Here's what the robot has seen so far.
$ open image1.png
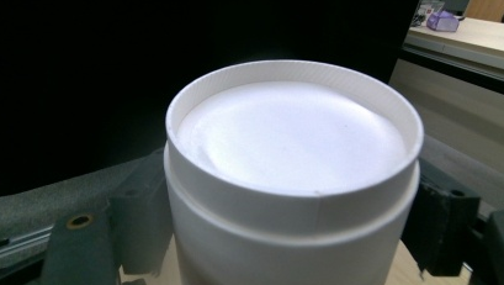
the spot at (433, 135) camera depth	5 ft.
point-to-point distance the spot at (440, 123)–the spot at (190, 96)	5 ft.
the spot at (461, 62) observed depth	4 ft.
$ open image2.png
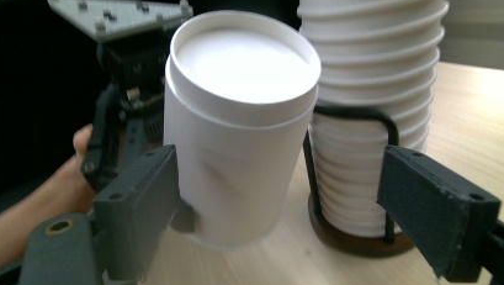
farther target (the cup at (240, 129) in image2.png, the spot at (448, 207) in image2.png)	The cup at (240, 129) in image2.png.
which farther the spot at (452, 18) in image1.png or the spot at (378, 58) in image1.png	The spot at (452, 18) in image1.png.
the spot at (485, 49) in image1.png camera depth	4 ft.
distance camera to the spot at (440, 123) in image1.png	4 ft.
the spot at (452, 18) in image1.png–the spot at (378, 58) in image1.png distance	2 ft.
